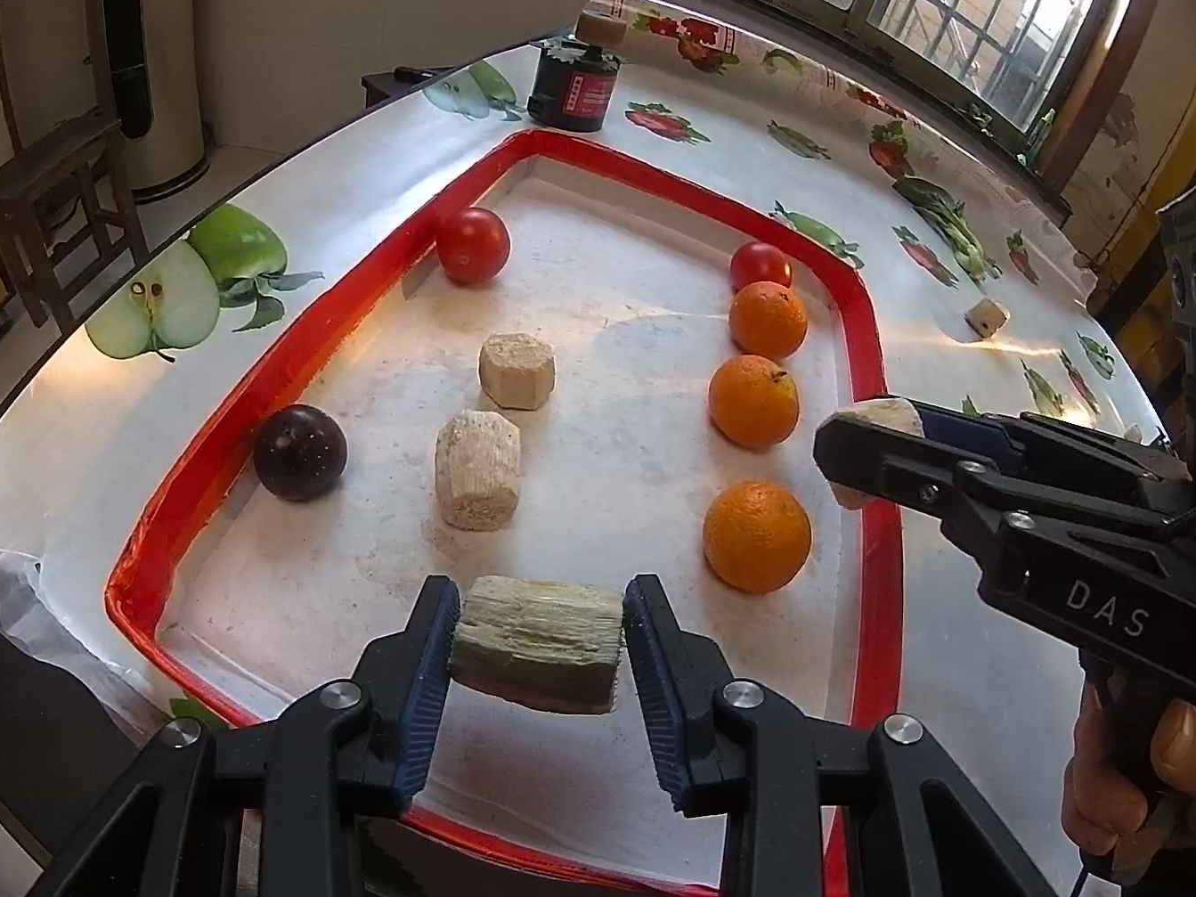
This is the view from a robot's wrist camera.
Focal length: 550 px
**Question:** Would a robot that picked up the cork lid and carried it to the sugarcane chunk need to move it farther from the camera or closer to the camera?
A. farther B. closer
**Answer:** B

**Question:** The red-rimmed tray seen at 866,362 is the destination. Which way should the sugarcane chunk be pushed: left or right?
A. left B. right
**Answer:** B

**Question:** What horizontal direction, left or right, takes the cork lid to the dark plum in this picture?
A. left B. right
**Answer:** A

**Question:** Is the sugarcane chunk broader than 2 inches?
A. No B. Yes
**Answer:** A

**Question:** The red-rimmed tray seen at 866,362 doesn't move, so does the sugarcane chunk have to travel farther from the camera or closer to the camera to get to it?
A. closer B. farther
**Answer:** B

**Question:** Should the cork lid go down or up in the frame in order to reach the red-rimmed tray seen at 866,362?
A. down B. up
**Answer:** A

